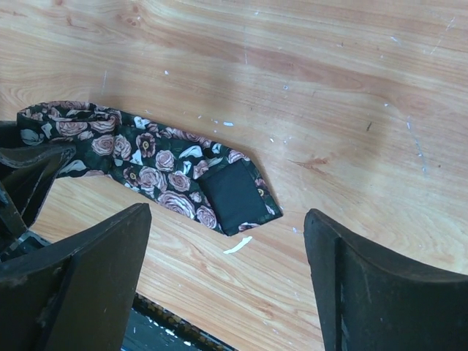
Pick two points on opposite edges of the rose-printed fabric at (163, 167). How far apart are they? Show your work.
Real size ≈ 21.2 cm
Edges: (17, 116), (279, 208)
Size in the image = √((279 − 17)² + (208 − 116)²) = 278 px
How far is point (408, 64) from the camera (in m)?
0.20
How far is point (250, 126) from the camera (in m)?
0.25
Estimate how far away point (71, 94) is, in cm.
31.3
